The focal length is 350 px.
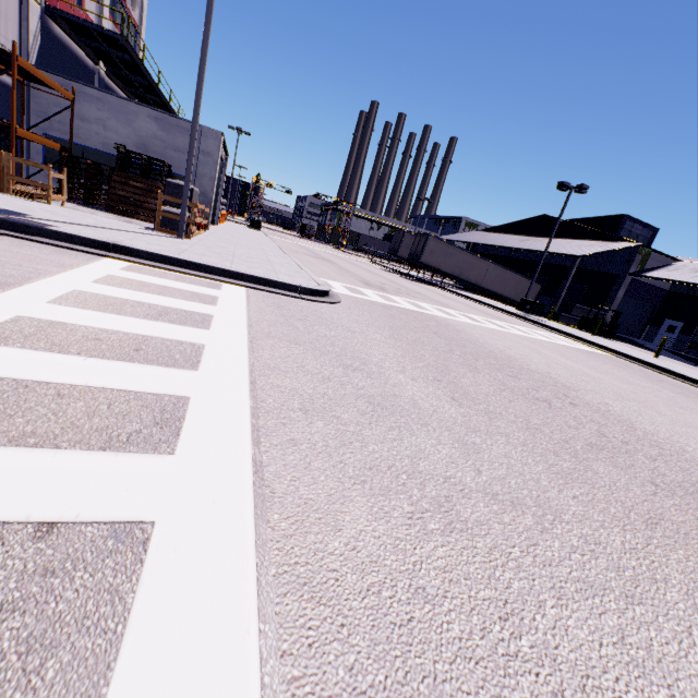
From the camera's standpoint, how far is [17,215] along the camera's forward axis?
25.7ft

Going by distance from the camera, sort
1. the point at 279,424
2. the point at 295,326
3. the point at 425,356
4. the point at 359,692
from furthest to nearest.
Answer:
the point at 425,356 > the point at 295,326 > the point at 279,424 > the point at 359,692

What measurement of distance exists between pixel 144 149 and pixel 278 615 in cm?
2171

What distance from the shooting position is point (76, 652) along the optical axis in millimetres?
1267

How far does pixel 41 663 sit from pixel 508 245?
1616 inches

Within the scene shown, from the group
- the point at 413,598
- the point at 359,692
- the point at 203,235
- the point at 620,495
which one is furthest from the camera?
the point at 203,235

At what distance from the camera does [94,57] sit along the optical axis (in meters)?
20.8

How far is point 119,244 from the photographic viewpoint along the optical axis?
25.5 feet

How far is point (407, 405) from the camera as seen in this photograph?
4262 mm

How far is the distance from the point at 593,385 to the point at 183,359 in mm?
9223

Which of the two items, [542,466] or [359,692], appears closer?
[359,692]

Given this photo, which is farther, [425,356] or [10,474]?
[425,356]

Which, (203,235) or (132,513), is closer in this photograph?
(132,513)

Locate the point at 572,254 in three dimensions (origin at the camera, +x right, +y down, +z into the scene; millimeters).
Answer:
(18513, -7831, 28969)

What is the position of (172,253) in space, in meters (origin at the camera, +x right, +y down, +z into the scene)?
(-4.35, -2.36, 8.62)

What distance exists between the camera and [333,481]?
255 centimetres

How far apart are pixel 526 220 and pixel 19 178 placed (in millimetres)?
45928

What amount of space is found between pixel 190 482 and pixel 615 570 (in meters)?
2.97

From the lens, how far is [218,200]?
84.7 ft

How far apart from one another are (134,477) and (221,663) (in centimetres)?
118

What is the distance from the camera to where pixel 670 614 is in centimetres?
221

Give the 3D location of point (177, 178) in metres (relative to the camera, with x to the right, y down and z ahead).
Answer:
(-8.99, -8.93, 18.27)

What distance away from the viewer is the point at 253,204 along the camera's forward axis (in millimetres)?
62750
